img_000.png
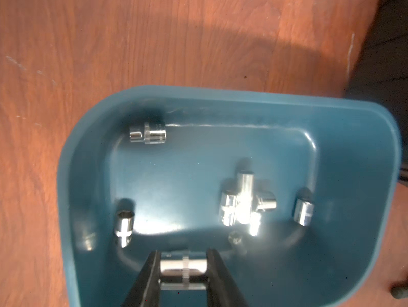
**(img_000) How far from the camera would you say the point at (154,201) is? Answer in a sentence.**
The point at (154,201) lies at roughly 16 cm from the camera.

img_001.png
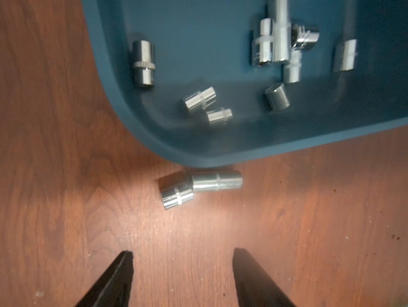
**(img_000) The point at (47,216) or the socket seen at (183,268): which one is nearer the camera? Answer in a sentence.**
Of the point at (47,216) and the socket seen at (183,268), the one in front from the camera's view is the socket seen at (183,268).

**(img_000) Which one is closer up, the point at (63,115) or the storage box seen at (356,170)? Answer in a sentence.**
Weighing the point at (63,115) against the storage box seen at (356,170) for camera distance, the nearer is the point at (63,115).

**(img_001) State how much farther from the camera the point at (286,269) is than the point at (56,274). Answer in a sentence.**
Subtracting the depth of the point at (56,274) from that of the point at (286,269) gives 10 cm.

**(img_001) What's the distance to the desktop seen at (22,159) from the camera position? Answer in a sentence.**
Relative to the camera, the desktop seen at (22,159) sits at a depth of 11 cm.

